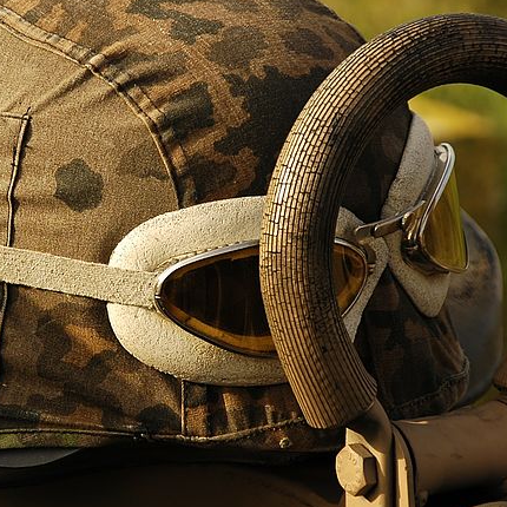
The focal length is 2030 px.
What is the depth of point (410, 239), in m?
0.80
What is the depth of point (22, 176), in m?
0.77
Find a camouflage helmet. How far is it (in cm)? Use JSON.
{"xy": [74, 175], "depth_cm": 76.6}
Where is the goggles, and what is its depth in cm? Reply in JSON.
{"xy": [208, 267], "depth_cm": 76.6}
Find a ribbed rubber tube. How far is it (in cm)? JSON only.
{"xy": [348, 138], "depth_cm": 71.7}
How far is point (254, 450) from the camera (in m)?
0.79
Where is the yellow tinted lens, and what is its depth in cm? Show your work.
Location: (238, 297)
Opposite edges: (163, 309), (366, 276)
Size in the image = √((366 − 163)² + (309 − 276)²) = 206 px
Physical size ≈ 7.8 cm
Depth = focal length × physical size / size in the image = 2030 × 7.8 / 206 = 76.9 cm
